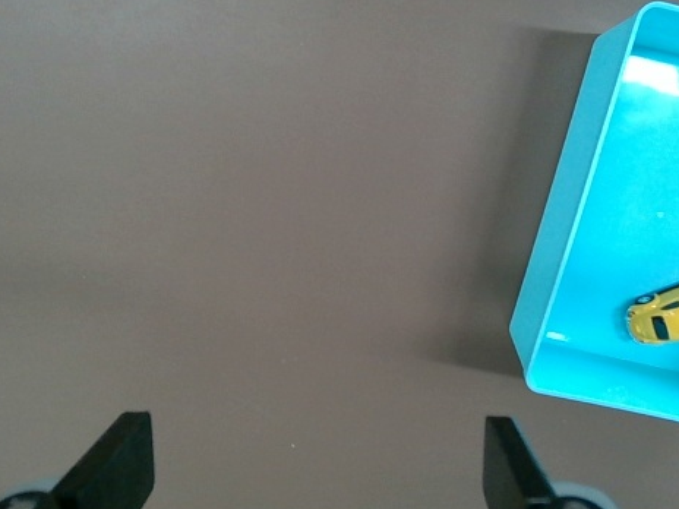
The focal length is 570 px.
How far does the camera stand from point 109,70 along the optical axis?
52.3 centimetres

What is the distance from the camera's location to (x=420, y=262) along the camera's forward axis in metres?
0.558

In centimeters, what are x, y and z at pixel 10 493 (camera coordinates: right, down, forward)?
(-35.7, 26.0, 64.1)

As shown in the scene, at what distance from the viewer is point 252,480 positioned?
24.63 inches

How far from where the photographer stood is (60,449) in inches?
24.60

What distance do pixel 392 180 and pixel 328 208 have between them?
0.221 ft

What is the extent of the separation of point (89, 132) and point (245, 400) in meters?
0.308

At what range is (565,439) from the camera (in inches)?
23.65

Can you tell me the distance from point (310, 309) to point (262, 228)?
94 millimetres

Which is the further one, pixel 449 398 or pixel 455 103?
pixel 449 398

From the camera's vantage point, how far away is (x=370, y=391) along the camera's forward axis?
23.39 inches

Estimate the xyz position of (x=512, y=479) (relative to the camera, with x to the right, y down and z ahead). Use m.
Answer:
(0.036, 0.047, 0.119)

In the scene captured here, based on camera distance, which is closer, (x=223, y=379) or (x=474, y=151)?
(x=474, y=151)

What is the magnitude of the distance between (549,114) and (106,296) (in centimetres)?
46.9

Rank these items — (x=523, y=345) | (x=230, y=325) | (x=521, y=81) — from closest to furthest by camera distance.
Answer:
(x=523, y=345)
(x=521, y=81)
(x=230, y=325)

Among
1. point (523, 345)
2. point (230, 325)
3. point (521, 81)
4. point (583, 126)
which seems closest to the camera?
point (583, 126)

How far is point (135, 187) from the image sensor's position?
55.0 cm

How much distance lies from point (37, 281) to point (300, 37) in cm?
35.7

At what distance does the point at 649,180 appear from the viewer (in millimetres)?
526

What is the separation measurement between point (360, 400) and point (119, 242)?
29.1 centimetres

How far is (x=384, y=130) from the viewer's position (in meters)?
0.527

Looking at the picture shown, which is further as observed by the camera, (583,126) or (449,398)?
(449,398)

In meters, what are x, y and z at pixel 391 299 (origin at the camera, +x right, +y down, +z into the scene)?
(0.052, 0.044, 0.568)
